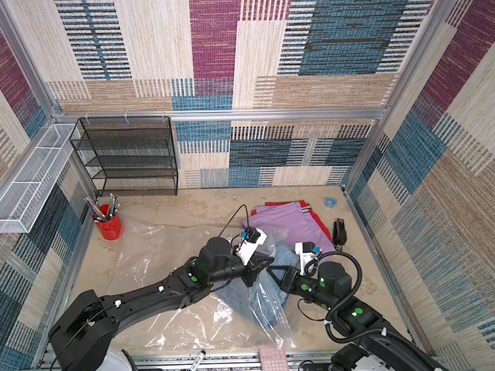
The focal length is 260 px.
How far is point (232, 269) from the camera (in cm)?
65.5
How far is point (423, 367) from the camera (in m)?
0.472
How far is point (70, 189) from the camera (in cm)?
107.2
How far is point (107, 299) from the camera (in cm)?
46.6
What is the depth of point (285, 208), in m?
1.077
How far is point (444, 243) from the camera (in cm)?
75.1
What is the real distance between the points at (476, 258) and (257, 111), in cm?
75.6
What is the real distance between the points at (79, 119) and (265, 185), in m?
0.817
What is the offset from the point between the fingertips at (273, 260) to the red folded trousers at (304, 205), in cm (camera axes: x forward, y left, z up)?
37.6, -21.8, 16.6
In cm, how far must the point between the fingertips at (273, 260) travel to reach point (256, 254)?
6.3
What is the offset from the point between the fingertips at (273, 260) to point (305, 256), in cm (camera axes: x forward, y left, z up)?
-1.1, -8.5, 1.4
